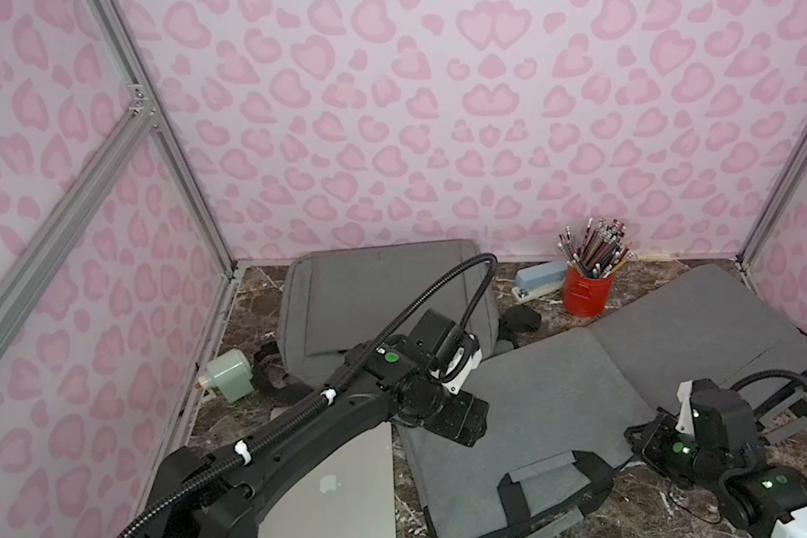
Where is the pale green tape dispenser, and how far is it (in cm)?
(229, 372), 96.1 cm
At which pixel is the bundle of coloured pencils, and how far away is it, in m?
(602, 249), 1.045 m
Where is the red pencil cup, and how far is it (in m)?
(584, 297), 1.084 m
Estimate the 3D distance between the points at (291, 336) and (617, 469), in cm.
63.8
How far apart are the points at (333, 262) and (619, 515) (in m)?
0.735
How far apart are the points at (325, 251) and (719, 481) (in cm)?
92.9
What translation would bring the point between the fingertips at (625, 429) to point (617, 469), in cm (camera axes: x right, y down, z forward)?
-2.0, 5.3, -2.6
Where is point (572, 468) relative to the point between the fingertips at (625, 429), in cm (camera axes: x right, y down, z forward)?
-8.0, 6.1, 0.6
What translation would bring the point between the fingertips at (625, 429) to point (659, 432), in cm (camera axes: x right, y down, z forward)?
1.3, -1.9, -10.4
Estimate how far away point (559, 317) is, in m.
1.137
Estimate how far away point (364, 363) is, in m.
0.577
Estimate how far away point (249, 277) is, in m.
1.220
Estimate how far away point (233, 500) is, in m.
0.441
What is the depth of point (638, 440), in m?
0.741
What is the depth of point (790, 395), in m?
0.967
